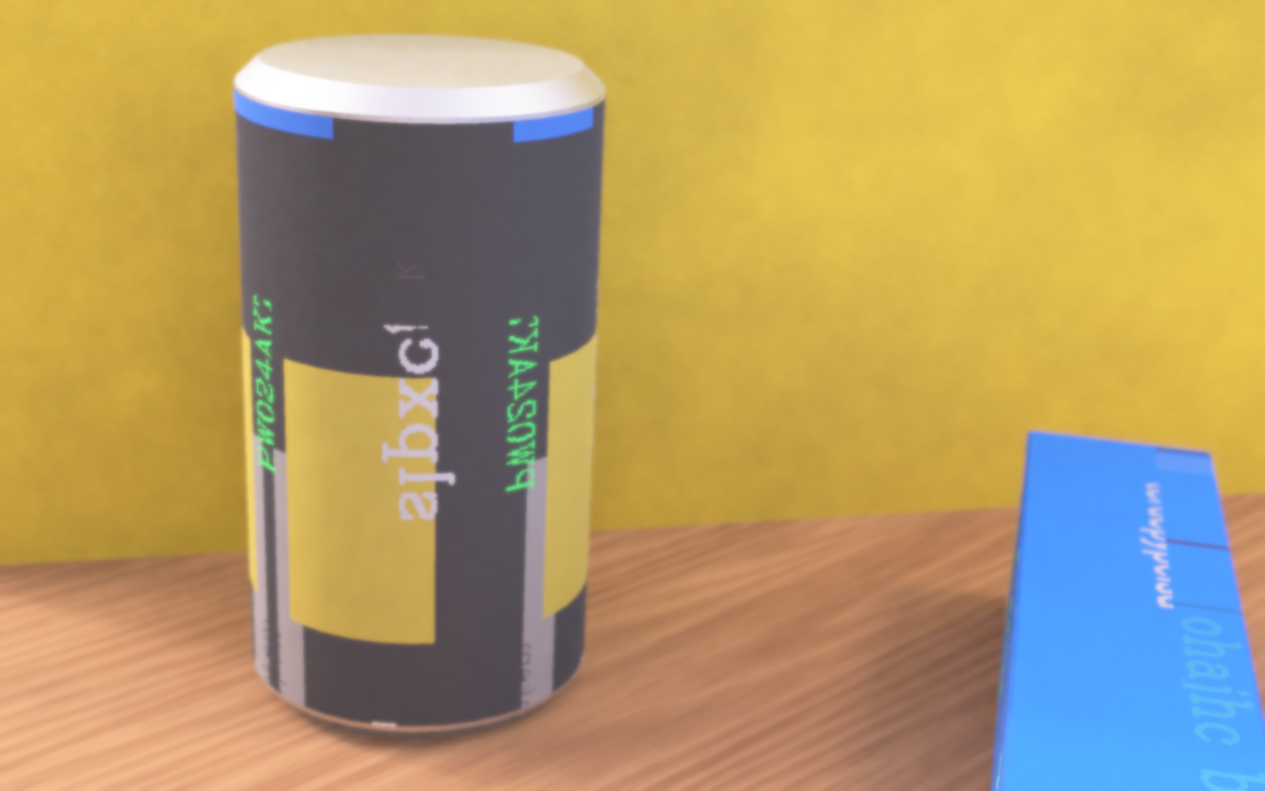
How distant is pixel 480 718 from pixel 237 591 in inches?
3.26

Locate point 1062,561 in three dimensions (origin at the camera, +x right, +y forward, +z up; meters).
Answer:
(0.078, 0.324, -0.030)

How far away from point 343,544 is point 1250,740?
0.155m

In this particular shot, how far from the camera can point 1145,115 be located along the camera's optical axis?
42.3 centimetres

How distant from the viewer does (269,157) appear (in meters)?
0.302

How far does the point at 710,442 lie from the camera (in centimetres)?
42.6

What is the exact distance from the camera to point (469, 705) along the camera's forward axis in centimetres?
32.9

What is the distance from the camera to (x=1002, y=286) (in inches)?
16.93

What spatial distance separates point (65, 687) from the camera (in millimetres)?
346

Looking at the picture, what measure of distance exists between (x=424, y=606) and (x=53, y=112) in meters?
0.134

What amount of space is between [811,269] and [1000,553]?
3.21 inches

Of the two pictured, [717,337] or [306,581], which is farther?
[717,337]

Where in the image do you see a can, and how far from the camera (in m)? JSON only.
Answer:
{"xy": [418, 374], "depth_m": 0.305}

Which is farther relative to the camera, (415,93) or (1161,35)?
(1161,35)

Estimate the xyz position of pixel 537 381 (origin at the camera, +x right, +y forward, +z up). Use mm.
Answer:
(-17, 315, 3)

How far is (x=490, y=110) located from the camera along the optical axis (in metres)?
0.294

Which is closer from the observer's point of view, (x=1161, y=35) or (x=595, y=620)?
(x=595, y=620)

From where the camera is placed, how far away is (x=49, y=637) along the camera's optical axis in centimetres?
36.5
